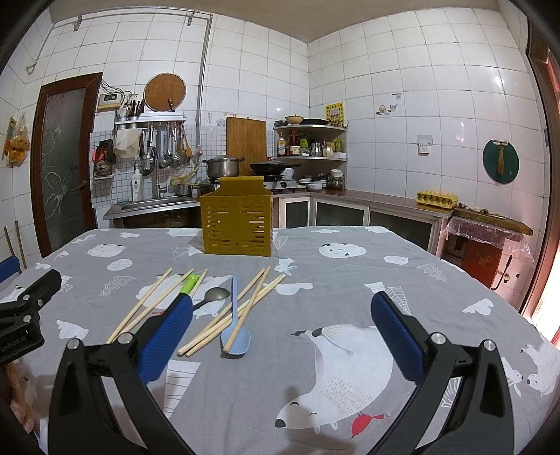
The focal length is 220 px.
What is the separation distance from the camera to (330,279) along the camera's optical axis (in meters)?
0.357

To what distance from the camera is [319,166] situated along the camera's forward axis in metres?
2.275

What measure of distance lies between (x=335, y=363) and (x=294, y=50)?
116.05 inches

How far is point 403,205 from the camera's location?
1.221 m

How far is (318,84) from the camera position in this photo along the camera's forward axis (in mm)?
2121

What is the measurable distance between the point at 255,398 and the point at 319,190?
6.076 ft

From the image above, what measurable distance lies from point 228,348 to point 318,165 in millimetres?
2296

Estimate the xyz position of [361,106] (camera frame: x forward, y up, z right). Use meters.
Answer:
(1.795, 1.226, 0.799)

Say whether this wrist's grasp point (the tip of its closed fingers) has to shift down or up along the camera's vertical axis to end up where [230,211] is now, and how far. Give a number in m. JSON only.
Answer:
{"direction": "up", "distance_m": 0.074}

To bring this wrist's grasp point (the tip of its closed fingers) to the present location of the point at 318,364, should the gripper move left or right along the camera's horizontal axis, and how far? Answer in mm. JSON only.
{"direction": "right", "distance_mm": 36}

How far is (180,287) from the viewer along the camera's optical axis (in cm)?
31.7

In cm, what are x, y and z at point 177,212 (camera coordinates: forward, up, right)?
(122.8, 10.9, -63.8)

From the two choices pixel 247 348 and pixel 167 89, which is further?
pixel 167 89

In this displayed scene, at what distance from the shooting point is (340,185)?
211.2 cm

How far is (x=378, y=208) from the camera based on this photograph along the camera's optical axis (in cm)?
131.0

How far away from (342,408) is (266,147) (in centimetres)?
217.0

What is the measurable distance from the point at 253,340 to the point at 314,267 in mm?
216

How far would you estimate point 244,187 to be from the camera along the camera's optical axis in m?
0.502

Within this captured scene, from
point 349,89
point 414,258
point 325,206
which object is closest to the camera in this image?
point 414,258

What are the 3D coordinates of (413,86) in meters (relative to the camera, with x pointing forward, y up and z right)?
(1.308, 1.262, 1.168)

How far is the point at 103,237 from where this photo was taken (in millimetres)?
512

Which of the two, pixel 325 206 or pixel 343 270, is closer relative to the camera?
pixel 343 270

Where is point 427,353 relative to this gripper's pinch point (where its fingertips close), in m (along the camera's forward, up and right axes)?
(-0.074, -0.008, 0.052)

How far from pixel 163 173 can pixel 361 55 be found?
7.350 ft

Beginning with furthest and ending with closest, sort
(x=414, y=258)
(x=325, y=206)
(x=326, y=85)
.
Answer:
(x=326, y=85) > (x=325, y=206) > (x=414, y=258)

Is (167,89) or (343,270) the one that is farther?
(167,89)

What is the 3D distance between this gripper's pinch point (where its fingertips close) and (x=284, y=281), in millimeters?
233
